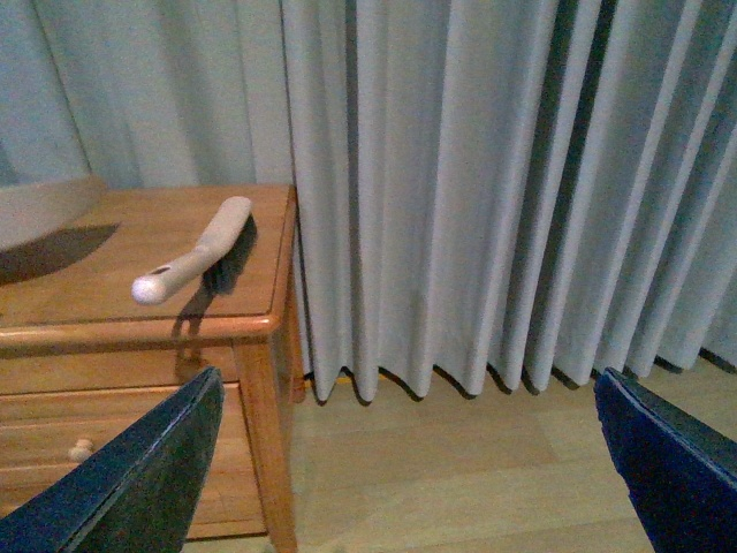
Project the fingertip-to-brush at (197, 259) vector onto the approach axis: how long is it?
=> 0.308 m.
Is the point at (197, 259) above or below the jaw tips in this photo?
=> Above.
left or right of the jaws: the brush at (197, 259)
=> Left.
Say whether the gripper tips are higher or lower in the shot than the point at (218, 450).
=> Higher.
